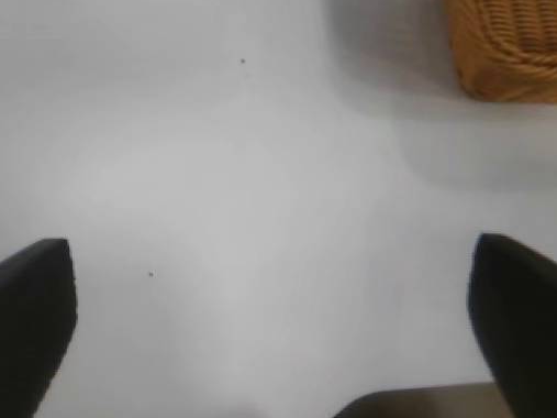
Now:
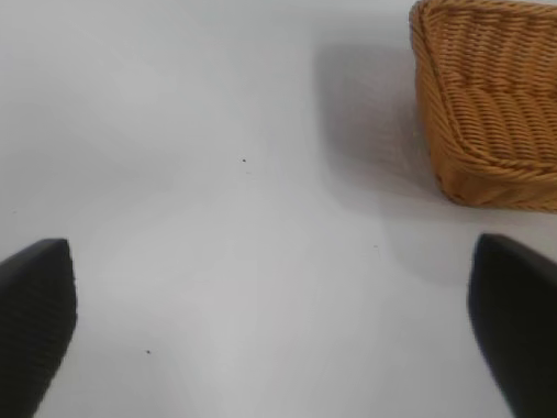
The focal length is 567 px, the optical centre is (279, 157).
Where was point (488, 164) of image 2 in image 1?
[519, 62]
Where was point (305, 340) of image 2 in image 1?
[313, 253]
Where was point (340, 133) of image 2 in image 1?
[348, 20]
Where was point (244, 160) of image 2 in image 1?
[242, 56]
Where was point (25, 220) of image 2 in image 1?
[6, 134]
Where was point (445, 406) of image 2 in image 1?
[457, 315]
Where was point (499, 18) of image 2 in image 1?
out of view
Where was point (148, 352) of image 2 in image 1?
[151, 274]
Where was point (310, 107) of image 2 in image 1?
out of view
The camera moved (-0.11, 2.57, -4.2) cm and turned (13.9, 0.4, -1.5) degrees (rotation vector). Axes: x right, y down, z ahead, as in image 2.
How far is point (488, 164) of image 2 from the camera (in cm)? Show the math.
Match in image 1: (519, 62)
Lens distortion: small
Corrected for the turn = (519, 62) rotated by (-13.9, -0.4, 1.5) degrees = (513, 207)
Parallax in y = 207 - 164 = 43 px
Pixels from centre = 207 - 157 = 50 px
Depth = (focal length × move down - pixels from centre × move ahead) / parallax = (567 × 2.57 - 50 × (-4.2)) / 43 = (1457.19 - (-210)) / 43 = 1667.19 / 43 = 38.8 cm
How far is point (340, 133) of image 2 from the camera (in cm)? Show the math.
Match in image 1: (348, 20)
Lens distortion: small
Corrected for the turn = (348, 20) rotated by (-13.9, -0.4, 1.5) degrees = (344, 162)
Parallax in y = 162 - 133 = 29 px
Pixels from centre = 162 - 157 = 5 px
Depth = (focal length × move down - pixels from centre × move ahead) / parallax = (567 × 2.57 - 5 × (-4.2)) / 29 = (1457.19 - (-21)) / 29 = 1478.19 / 29 = 51.0 cm
